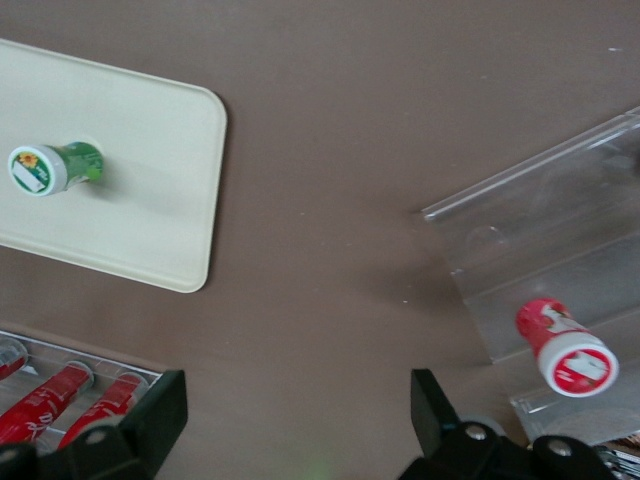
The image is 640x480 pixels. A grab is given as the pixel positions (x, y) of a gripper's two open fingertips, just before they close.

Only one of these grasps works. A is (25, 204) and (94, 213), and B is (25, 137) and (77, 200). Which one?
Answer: B

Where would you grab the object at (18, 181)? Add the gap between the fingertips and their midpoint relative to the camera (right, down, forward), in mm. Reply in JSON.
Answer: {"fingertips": [[39, 134], [65, 199]], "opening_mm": 76, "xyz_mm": [-311, -83, 437]}

